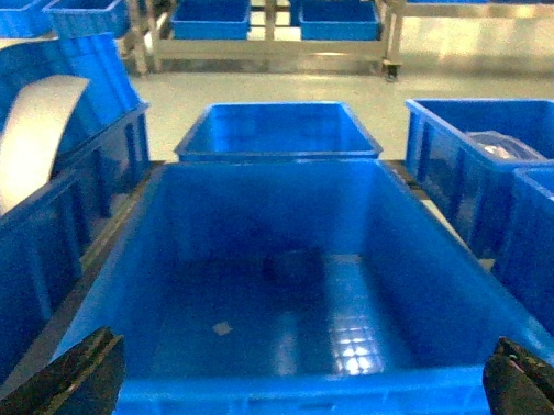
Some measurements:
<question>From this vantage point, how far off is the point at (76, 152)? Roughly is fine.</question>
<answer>669 mm</answer>
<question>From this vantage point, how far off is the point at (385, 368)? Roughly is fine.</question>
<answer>490 mm</answer>
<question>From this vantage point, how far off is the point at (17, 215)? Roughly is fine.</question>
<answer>470 mm</answer>
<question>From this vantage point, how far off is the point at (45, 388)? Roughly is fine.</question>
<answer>79 mm</answer>
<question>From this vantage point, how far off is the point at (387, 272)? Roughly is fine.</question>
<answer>586 mm</answer>
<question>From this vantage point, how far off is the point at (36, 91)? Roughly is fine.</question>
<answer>598 mm</answer>
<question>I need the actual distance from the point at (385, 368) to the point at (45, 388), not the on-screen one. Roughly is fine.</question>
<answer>467 mm</answer>
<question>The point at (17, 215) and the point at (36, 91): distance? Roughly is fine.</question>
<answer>214 mm</answer>
